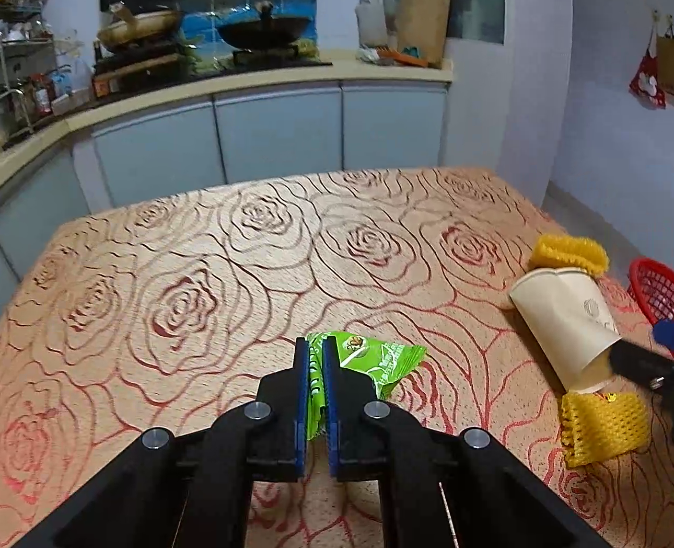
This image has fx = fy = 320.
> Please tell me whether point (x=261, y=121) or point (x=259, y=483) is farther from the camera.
point (x=261, y=121)
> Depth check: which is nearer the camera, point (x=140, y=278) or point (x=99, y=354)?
point (x=99, y=354)
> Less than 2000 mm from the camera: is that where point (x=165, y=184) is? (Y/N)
Y
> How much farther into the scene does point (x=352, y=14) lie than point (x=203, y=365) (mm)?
about 902 mm
